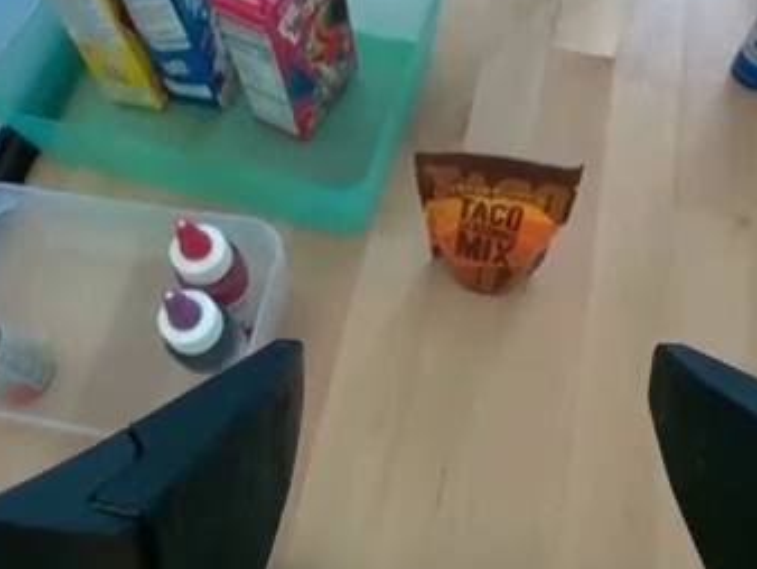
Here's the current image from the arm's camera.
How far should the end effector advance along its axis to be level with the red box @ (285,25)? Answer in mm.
332mm
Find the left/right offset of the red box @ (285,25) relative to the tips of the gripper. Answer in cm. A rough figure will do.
8cm left
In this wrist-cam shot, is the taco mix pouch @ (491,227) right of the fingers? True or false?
true
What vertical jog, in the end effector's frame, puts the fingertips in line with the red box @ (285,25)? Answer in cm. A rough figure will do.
3cm up
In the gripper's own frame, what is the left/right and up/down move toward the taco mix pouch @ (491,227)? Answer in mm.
33mm right; 66mm down
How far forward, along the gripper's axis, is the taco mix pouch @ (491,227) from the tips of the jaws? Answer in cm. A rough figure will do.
27cm
